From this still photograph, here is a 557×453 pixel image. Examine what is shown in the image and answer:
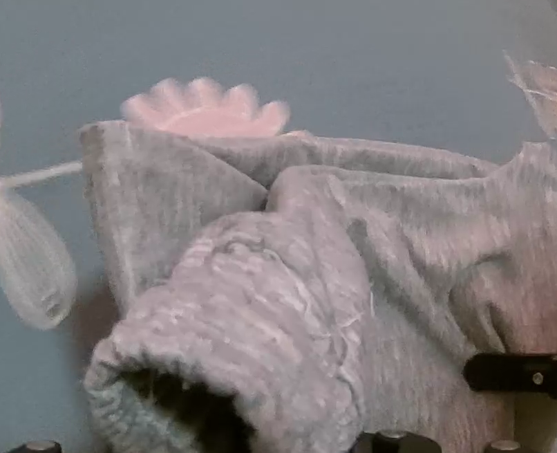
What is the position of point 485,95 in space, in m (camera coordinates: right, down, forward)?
(0.216, -0.143, 0.501)

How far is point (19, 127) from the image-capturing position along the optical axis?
23.7cm

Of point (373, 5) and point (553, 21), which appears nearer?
point (373, 5)

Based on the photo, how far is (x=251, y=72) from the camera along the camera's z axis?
332mm

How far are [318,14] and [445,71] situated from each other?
152 mm

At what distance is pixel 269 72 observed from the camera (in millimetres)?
341

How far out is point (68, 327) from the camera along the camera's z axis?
218 millimetres

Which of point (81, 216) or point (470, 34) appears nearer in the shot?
point (81, 216)

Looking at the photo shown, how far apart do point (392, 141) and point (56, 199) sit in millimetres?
251

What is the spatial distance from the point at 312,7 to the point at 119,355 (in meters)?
0.373

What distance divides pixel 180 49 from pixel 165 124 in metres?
0.058

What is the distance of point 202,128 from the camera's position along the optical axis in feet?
0.977

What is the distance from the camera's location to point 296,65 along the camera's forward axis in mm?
358

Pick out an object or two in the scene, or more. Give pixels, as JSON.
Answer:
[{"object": "grey knit garment", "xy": [419, 252]}]

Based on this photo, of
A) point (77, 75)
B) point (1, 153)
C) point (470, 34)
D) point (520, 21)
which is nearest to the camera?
point (1, 153)

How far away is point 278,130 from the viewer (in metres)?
0.328

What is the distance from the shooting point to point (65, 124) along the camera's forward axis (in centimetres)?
25.2

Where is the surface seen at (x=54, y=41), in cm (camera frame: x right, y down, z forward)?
(-12.7, -10.9, 26.3)
